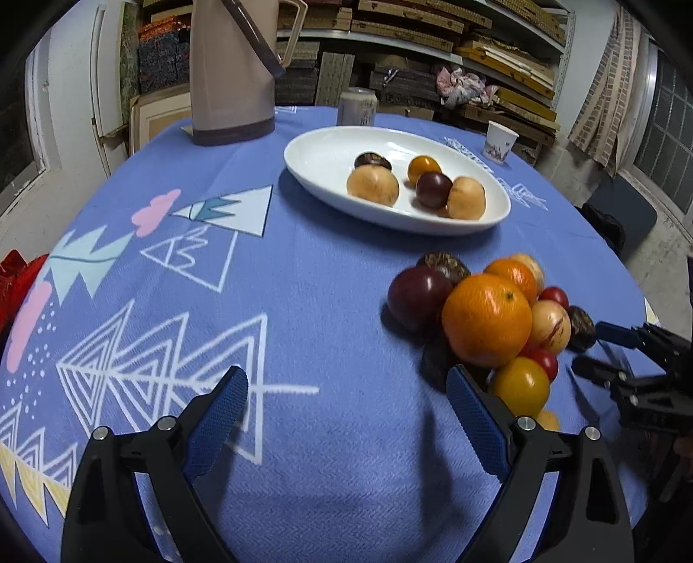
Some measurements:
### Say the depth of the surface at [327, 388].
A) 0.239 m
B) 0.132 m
B)

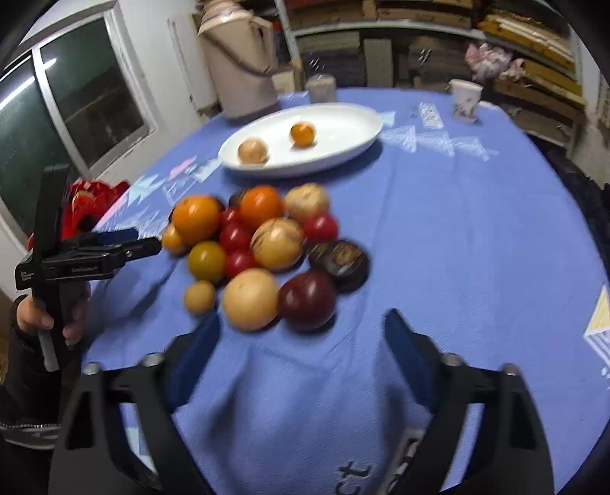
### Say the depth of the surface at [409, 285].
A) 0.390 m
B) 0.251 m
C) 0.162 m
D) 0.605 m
C)

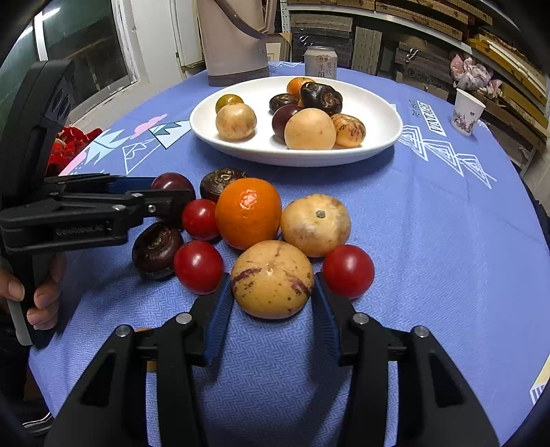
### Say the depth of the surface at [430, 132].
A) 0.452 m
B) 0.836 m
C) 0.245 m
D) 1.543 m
C)

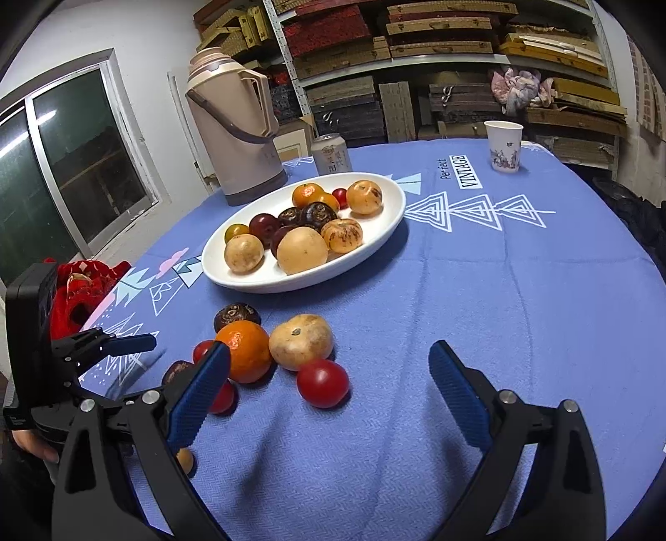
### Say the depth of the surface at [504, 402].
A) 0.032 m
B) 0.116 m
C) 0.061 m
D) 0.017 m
C)

